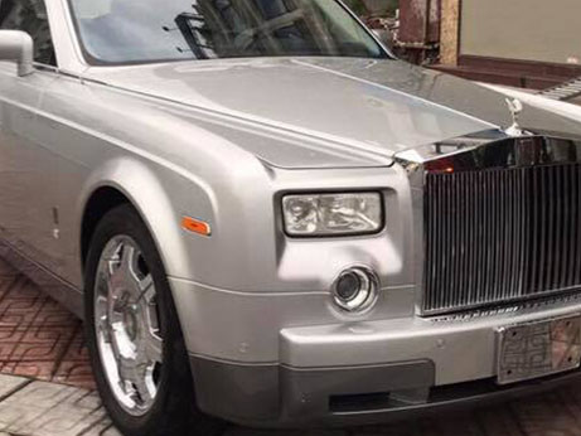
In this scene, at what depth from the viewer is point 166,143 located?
3.27 meters

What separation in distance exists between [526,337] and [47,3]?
2645 mm

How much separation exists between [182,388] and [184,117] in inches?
36.6

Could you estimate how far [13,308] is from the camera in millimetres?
5089

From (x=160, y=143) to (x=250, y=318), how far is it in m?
0.73

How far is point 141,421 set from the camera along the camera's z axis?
135 inches

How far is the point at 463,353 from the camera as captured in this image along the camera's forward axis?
9.98 ft

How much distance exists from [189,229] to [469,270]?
891mm

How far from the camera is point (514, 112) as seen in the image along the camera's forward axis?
3.43 metres

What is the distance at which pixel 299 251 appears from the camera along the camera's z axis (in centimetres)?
294

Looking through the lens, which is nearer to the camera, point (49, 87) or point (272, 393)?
point (272, 393)

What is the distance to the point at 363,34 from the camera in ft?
17.0

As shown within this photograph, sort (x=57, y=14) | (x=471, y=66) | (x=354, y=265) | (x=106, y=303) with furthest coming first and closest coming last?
(x=471, y=66) > (x=57, y=14) > (x=106, y=303) > (x=354, y=265)

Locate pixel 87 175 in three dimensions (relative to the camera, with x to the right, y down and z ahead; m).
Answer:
(-0.76, -0.16, 3.69)

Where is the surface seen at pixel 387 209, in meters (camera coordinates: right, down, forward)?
(0.29, -0.03, 2.99)

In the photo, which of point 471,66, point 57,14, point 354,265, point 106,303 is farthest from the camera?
point 471,66

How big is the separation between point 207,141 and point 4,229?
199 cm

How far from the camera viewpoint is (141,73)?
4066 mm

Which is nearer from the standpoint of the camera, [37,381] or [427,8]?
[37,381]

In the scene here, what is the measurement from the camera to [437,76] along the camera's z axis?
4501 millimetres

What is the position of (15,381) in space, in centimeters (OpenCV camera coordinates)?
(-116, 69, 417)

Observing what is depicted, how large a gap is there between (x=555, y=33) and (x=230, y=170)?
35.6 ft

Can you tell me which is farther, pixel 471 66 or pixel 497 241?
pixel 471 66
